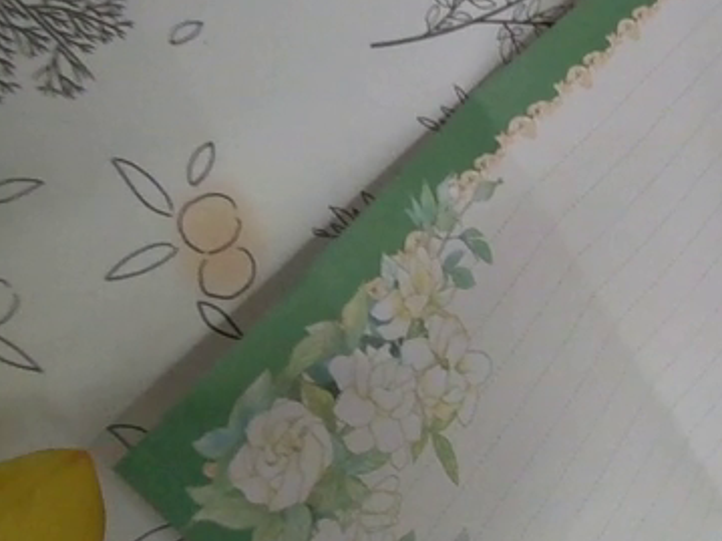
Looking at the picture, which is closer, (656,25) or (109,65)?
(109,65)

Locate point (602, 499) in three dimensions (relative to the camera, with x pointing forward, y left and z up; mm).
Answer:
(166, -51, -48)

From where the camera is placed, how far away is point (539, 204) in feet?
0.488

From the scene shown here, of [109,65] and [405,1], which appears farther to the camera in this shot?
[405,1]

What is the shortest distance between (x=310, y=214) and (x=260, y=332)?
0.070 ft

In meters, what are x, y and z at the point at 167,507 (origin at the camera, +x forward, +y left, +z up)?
(0.113, 0.026, -0.032)

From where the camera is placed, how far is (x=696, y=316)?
0.579 ft

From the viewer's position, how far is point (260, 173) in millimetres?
123

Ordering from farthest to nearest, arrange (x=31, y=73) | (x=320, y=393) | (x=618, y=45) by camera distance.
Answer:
1. (x=618, y=45)
2. (x=320, y=393)
3. (x=31, y=73)

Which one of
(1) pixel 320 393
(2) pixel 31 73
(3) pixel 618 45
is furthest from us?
(3) pixel 618 45

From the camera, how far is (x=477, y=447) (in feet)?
0.488

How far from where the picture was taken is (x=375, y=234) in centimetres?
13.2

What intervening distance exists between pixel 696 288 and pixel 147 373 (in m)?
0.123

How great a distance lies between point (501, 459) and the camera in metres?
0.152

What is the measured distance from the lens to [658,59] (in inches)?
6.12

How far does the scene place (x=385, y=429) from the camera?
138 mm

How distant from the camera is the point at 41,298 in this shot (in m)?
0.110

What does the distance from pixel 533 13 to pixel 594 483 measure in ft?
0.318

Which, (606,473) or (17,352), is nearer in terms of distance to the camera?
(17,352)

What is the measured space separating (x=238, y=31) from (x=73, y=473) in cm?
6.7

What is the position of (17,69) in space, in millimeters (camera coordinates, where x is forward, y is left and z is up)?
(105, 46, 27)

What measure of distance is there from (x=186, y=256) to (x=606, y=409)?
0.095m

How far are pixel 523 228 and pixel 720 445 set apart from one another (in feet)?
0.266
